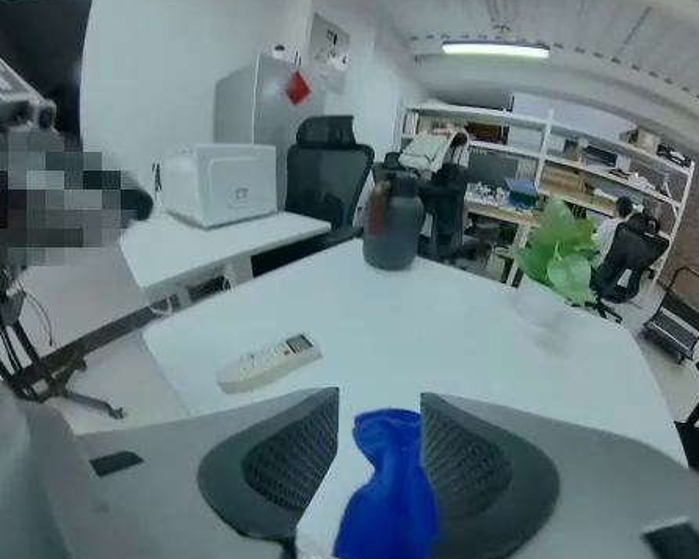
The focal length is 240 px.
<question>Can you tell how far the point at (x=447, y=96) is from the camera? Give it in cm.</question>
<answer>about 344.0cm</answer>
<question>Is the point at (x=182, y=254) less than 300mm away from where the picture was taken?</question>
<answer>no</answer>
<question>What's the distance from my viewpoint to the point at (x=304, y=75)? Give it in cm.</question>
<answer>about 111.7cm</answer>
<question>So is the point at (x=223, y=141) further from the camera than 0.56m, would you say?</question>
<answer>yes</answer>
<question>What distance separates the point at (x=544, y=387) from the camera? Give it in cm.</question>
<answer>about 24.5cm</answer>
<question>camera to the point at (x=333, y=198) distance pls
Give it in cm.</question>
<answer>about 118.5cm</answer>
